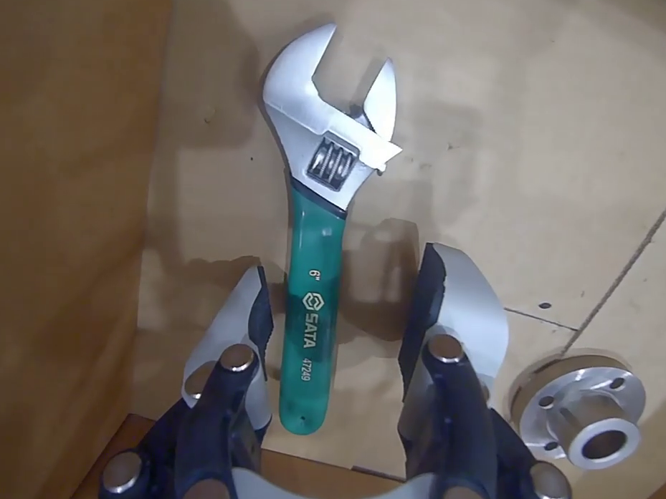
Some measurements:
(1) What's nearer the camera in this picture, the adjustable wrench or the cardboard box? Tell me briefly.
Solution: The cardboard box is closer.
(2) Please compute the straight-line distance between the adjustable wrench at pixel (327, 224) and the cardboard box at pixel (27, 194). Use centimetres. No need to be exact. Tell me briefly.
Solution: Best guess: 8 centimeters.
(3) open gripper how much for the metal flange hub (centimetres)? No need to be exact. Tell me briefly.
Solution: 6 centimeters
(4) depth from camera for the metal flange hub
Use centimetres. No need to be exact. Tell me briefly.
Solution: Its depth is about 14 centimeters.
